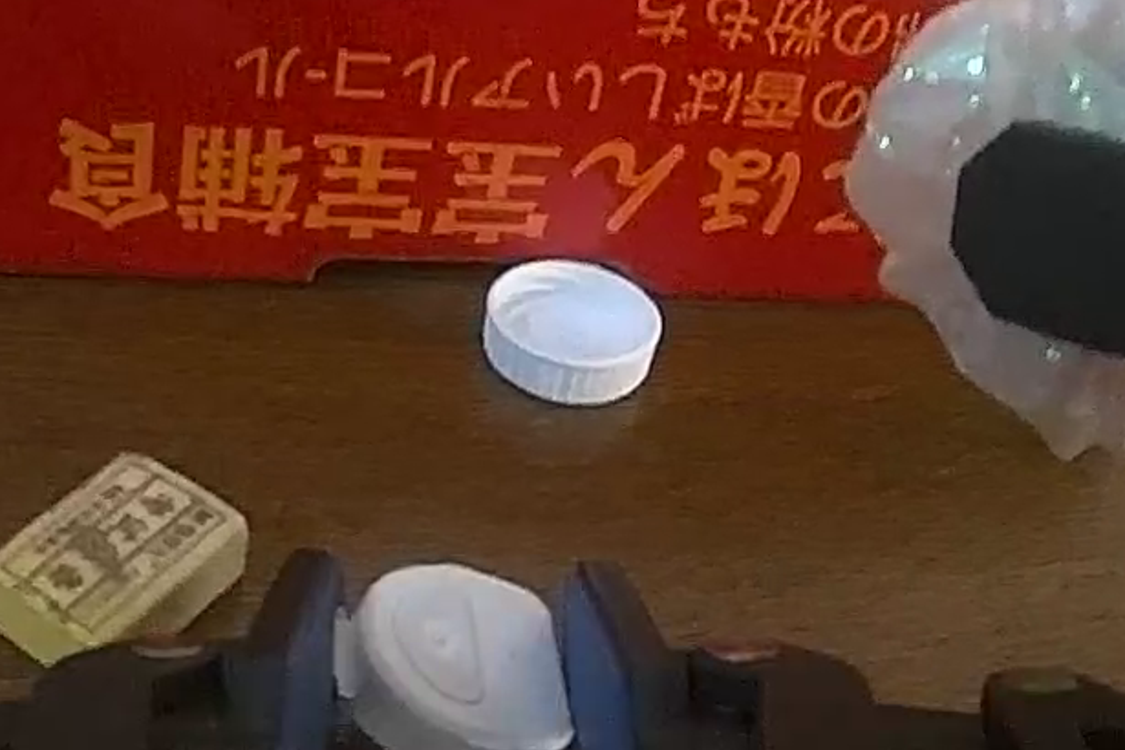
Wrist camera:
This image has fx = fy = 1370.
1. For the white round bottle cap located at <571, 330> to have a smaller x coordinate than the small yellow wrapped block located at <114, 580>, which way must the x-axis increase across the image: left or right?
Left.
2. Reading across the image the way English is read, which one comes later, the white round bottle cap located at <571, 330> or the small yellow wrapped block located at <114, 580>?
The white round bottle cap.
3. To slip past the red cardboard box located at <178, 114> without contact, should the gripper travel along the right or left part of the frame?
Right.
